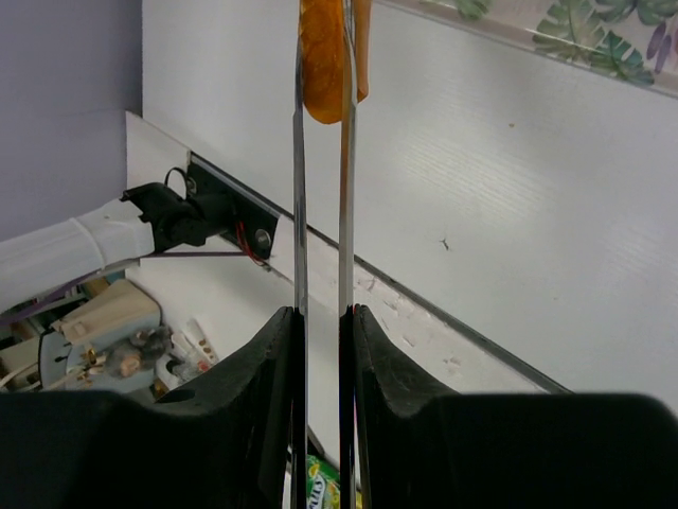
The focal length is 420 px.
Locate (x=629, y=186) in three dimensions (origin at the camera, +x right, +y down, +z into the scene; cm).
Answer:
(22.7, -5.6, 32.6)

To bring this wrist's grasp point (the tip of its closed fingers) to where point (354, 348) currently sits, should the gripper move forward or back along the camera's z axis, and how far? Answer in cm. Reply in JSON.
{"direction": "back", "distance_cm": 4.9}

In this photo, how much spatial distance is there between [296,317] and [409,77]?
346mm

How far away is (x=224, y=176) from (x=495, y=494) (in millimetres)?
638

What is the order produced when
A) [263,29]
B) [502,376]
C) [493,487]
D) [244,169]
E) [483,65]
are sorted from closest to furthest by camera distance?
[493,487], [483,65], [502,376], [263,29], [244,169]

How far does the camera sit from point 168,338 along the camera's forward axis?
907 mm

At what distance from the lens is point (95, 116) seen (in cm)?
70.2

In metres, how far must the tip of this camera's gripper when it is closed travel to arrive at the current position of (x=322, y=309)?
0.428

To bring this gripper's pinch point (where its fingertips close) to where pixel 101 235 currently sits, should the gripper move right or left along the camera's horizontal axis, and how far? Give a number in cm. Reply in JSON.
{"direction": "left", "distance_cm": 26.6}

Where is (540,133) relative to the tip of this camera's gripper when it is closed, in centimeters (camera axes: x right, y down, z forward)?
(17.4, -12.5, 20.3)

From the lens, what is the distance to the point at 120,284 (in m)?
0.901

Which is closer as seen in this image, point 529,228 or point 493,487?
point 493,487

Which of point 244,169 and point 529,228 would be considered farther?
point 244,169

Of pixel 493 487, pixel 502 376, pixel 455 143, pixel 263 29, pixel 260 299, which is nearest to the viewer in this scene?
pixel 493 487

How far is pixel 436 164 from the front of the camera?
1.367 ft

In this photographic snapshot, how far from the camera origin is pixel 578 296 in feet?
1.230

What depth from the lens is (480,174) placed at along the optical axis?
39.4 cm

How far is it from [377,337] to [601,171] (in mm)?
317

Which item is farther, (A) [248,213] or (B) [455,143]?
(A) [248,213]

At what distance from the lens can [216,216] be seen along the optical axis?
0.591 m

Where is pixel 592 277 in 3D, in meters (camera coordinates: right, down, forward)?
(0.220, 0.017, 0.363)

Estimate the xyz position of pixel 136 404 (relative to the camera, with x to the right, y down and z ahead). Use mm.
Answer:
(-16, 12, 33)

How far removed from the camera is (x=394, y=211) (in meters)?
0.464

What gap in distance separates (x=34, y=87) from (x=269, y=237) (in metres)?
0.418

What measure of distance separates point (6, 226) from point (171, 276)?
0.274m

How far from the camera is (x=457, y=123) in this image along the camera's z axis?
1.286 feet

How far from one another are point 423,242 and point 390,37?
208 mm
